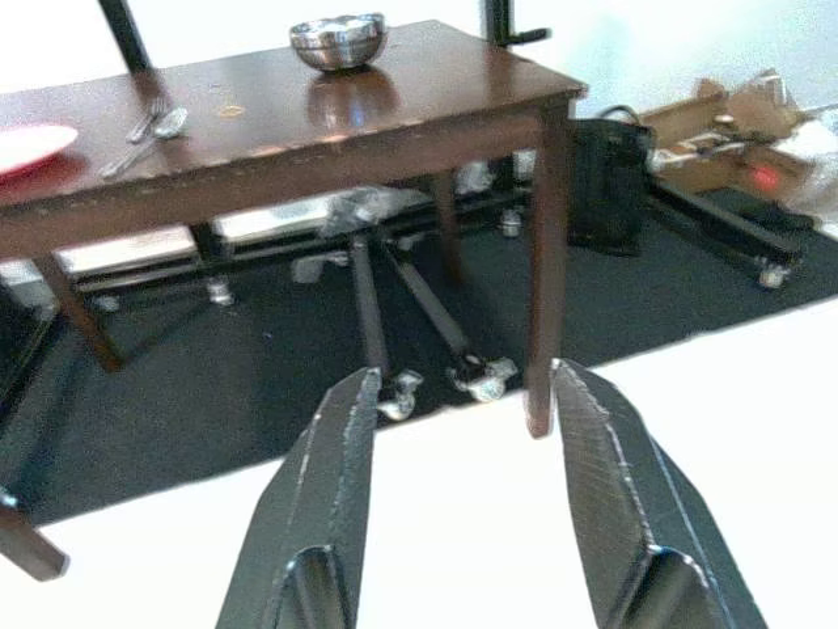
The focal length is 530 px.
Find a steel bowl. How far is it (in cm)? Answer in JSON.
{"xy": [338, 38], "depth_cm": 77.6}
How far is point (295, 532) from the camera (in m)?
0.068
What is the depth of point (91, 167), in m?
0.595
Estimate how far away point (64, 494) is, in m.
1.008
